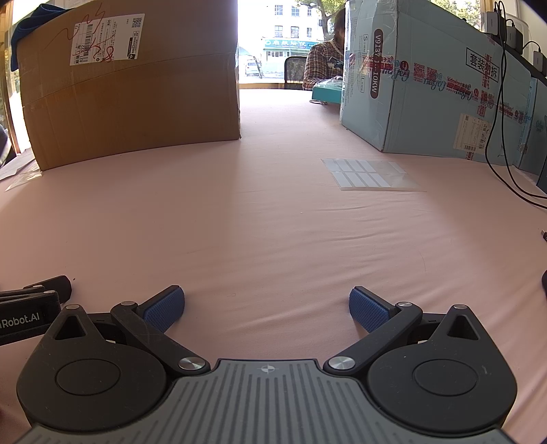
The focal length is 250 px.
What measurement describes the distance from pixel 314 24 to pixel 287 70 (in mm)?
2321

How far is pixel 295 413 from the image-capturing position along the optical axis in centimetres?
4.2

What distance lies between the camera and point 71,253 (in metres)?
0.17

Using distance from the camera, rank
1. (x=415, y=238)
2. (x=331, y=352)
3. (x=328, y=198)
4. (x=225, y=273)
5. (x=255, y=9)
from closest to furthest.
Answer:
(x=331, y=352), (x=225, y=273), (x=415, y=238), (x=328, y=198), (x=255, y=9)

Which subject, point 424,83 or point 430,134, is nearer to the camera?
point 424,83

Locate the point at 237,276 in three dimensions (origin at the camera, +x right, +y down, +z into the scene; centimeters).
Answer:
(-1.8, 3.1, 16.1)

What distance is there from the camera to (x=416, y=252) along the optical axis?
17.6cm

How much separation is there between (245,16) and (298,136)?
3.45m

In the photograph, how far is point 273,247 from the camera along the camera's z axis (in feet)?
0.60

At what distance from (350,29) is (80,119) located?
496 millimetres

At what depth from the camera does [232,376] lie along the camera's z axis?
0.05 meters

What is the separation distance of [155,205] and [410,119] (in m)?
0.38

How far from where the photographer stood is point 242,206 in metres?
0.23

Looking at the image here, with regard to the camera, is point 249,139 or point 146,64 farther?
point 249,139

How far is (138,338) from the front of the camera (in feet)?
0.21

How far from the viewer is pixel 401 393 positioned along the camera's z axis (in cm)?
4.2

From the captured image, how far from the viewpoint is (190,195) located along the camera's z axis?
0.24m

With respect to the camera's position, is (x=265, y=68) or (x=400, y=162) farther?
(x=265, y=68)

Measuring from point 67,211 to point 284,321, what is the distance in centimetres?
26.4

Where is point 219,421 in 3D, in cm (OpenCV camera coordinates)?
(-0.9, 3.8, 3.9)

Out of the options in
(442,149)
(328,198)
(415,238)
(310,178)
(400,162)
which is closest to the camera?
(415,238)

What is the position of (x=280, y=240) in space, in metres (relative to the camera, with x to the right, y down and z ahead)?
(0.011, 0.009, 0.190)

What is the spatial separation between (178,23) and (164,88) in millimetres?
103
